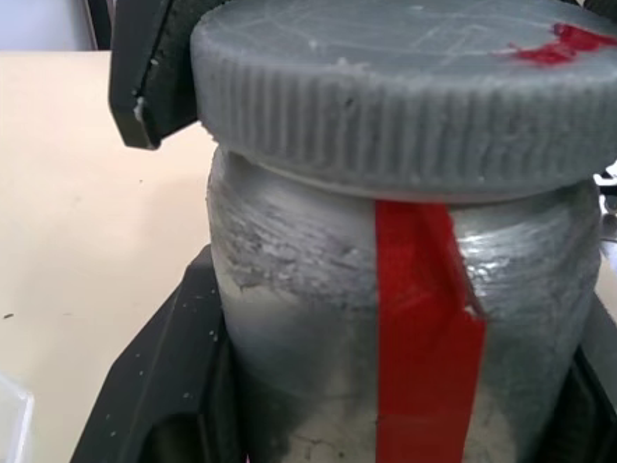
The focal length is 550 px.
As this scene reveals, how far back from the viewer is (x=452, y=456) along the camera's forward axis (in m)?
0.062

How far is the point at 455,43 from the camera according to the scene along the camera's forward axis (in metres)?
0.057

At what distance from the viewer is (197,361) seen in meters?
0.064

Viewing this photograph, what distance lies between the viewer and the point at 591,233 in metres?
0.060

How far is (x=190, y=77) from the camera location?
0.064 metres

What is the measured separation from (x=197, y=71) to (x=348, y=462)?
4.7cm

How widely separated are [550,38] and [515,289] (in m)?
0.028

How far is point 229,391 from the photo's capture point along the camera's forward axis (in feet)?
0.223

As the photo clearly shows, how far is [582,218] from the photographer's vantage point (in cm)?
5.9

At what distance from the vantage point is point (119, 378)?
64mm

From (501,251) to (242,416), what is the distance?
0.132 ft

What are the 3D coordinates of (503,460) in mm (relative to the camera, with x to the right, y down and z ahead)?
(23, 27, 65)

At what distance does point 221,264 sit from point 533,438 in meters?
0.043

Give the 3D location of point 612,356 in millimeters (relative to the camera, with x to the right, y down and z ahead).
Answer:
(36, 15, 63)
